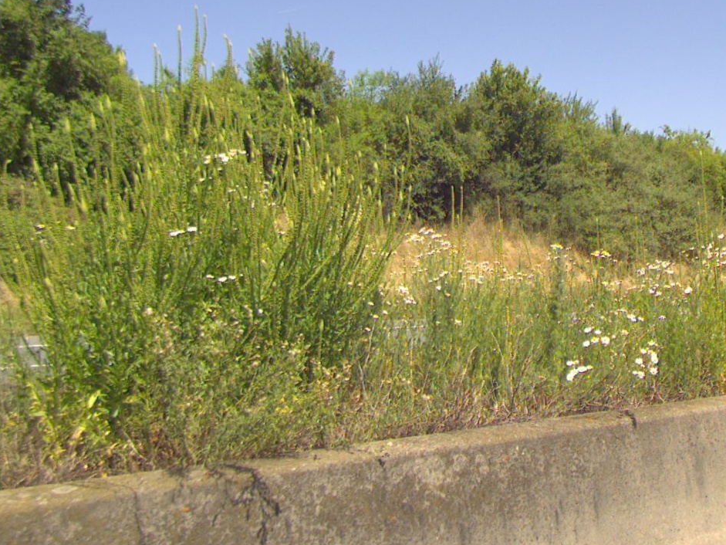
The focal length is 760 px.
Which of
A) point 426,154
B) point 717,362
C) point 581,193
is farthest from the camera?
point 581,193

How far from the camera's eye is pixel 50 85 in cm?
2551

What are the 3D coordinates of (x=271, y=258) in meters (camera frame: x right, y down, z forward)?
(-0.31, -0.05, 2.67)

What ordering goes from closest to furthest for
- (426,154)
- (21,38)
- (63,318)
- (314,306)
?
(63,318) → (314,306) → (21,38) → (426,154)

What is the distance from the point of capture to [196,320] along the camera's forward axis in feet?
9.48

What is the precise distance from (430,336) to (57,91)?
24892mm

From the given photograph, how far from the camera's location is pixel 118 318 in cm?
251

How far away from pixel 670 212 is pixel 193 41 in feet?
115

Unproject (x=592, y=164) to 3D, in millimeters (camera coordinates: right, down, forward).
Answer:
(10940, -4957, 35152)

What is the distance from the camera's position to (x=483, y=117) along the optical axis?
33.4 m

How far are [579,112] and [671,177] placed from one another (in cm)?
557

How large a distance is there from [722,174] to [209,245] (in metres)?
41.7

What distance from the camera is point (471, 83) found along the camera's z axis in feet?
109

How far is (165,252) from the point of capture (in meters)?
2.71

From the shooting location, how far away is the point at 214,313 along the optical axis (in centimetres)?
290

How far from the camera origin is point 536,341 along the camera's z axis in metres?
3.61

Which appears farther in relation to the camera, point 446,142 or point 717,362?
point 446,142

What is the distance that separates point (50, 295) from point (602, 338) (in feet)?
7.53

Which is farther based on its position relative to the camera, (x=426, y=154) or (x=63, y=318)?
(x=426, y=154)

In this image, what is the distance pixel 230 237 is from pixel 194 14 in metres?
0.90

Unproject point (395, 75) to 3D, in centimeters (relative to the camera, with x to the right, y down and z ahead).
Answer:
(144, -817, 3245)

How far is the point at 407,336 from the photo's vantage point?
3.85 metres
